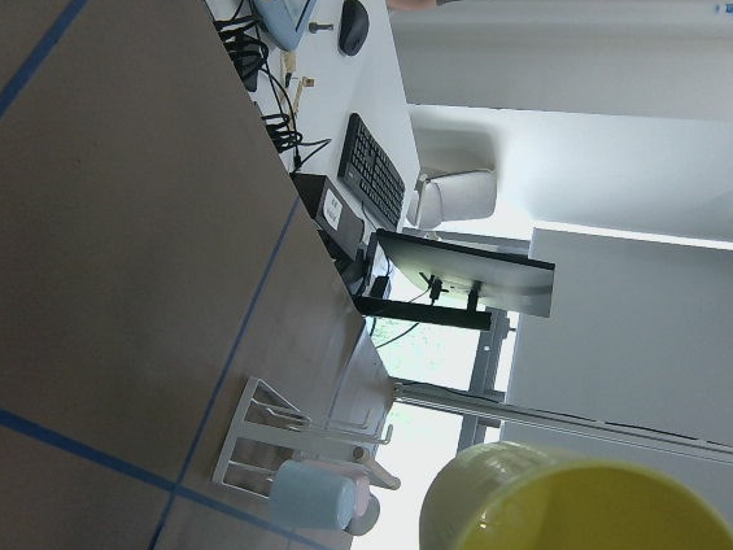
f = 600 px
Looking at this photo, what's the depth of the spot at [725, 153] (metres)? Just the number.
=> 2.191
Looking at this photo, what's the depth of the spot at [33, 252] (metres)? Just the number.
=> 0.440
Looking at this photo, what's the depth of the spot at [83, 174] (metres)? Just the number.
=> 0.473
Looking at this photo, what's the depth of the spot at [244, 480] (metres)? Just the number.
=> 0.797
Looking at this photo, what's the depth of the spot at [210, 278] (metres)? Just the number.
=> 0.661
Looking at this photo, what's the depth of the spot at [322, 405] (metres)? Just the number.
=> 1.045
